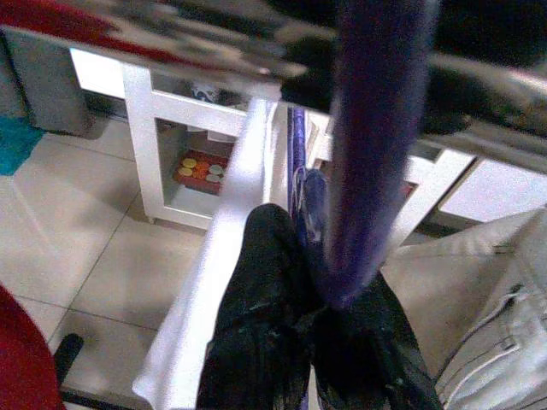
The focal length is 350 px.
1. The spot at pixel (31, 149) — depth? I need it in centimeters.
102.9 cm
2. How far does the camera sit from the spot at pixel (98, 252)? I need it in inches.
34.9 in
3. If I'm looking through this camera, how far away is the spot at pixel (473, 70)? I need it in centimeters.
5.7 cm
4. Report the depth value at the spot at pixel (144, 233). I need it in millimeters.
946 mm
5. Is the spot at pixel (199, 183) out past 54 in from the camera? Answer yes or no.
no
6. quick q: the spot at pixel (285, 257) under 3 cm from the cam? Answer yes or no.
no
